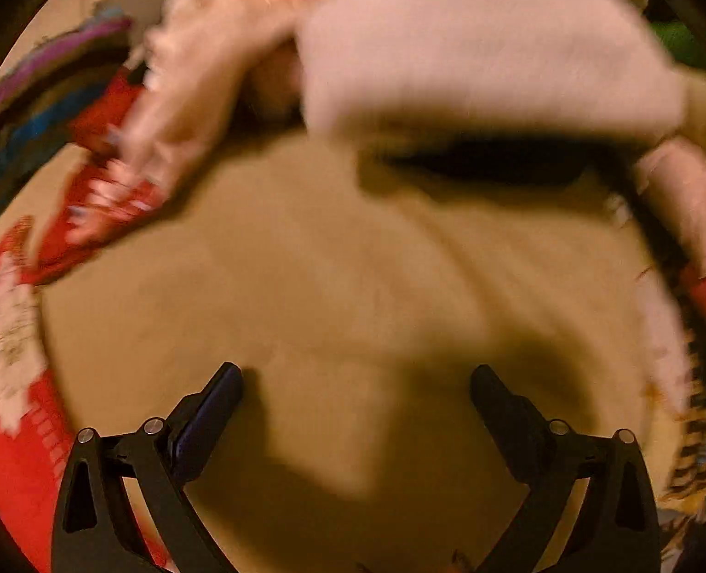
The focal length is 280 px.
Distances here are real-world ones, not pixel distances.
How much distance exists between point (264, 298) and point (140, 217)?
0.366ft

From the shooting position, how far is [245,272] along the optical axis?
0.12 meters

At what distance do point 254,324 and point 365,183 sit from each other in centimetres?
9.1

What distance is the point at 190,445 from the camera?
63mm

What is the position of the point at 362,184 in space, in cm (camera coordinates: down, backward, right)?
(-5.4, -14.4, 0.5)

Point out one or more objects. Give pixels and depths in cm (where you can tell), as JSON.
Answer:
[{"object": "bare tan sheet", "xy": [312, 280], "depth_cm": 11.8}, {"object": "tiger-striped fabric", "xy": [690, 446]}, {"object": "striped cloth", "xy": [51, 79]}, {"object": "pale pink folded cloth", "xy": [474, 64]}]

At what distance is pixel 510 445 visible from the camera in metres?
0.07

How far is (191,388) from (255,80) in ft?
0.64

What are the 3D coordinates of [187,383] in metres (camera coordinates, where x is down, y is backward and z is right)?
(0.040, -0.097, -0.068)

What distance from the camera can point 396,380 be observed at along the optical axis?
0.333 feet

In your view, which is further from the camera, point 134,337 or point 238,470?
point 134,337

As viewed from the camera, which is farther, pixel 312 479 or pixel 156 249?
pixel 156 249

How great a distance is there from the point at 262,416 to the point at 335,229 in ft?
0.29

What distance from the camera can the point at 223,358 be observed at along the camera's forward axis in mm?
104

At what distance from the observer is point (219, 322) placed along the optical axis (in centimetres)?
11.1

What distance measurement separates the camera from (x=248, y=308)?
4.49 inches

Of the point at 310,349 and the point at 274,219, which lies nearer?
the point at 310,349

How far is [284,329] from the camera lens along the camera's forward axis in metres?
0.11
